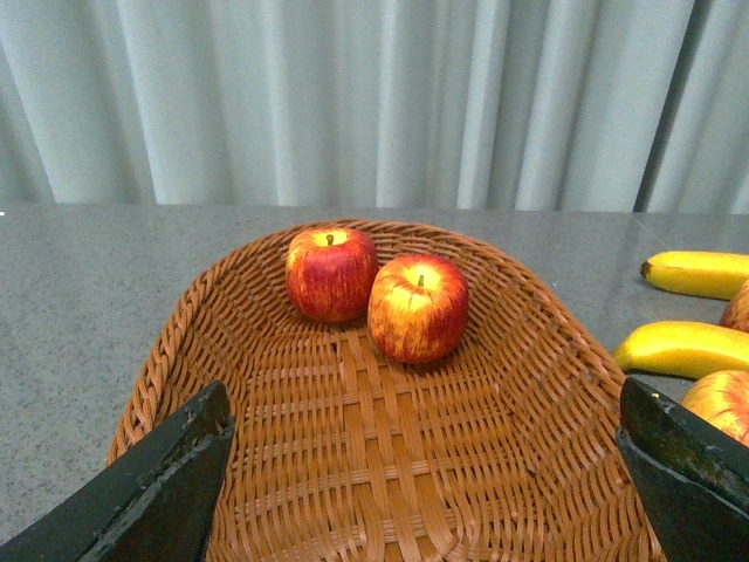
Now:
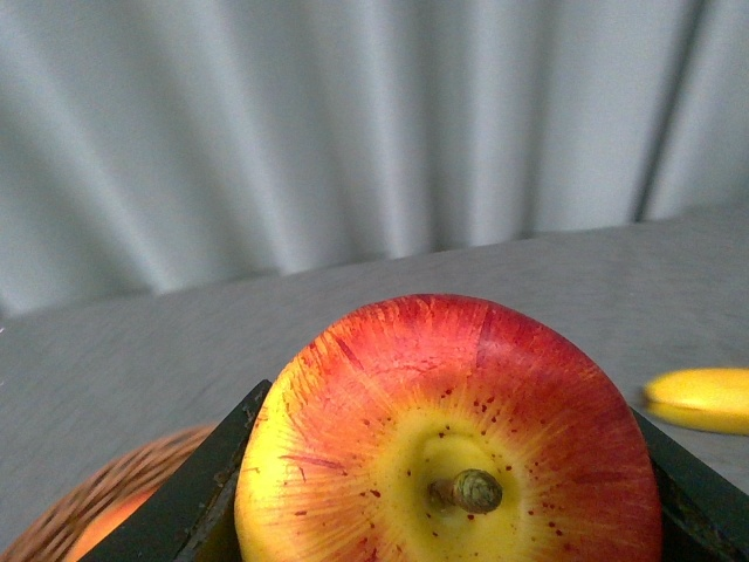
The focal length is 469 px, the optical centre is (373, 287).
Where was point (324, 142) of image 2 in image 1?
[427, 112]
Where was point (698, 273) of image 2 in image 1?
[683, 238]
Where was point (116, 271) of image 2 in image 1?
[243, 190]
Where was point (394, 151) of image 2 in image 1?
[478, 122]
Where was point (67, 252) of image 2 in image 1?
[216, 165]
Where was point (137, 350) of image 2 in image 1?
[266, 230]
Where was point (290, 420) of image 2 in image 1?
moved
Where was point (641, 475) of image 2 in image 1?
on the gripper
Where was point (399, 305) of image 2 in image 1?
moved
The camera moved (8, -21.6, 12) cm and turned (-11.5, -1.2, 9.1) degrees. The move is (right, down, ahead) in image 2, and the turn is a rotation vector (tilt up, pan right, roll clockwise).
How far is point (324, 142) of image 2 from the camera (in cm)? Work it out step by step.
Match in image 1: (427, 112)
Lens distortion: small
With the camera's turn undone = (427, 112) rotated by (11.5, 1.2, -9.1) degrees = (404, -14)
Shift in y = -14 − 142 = -156 px
Pixels from centre = -14 − 287 = -301 px
Depth = (focal length × move down − pixels from centre × move ahead) / shift = (469 × (-21.6) − (-301) × 12) / (-156) = (-10130.4 − (-3612)) / (-156) = -6518.4 / (-156) = 41.8 cm
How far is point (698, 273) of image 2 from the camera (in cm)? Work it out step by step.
Match in image 1: (683, 238)
Lens distortion: small
With the camera's turn undone = (683, 238) rotated by (11.5, 1.2, -9.1) degrees = (694, 85)
Shift in y = 85 − 273 = -188 px
Pixels from centre = 85 − 287 = -202 px
Depth = (focal length × move down − pixels from centre × move ahead) / shift = (469 × (-21.6) − (-202) × 12) / (-188) = (-10130.4 − (-2424)) / (-188) = -7706.4 / (-188) = 41.0 cm
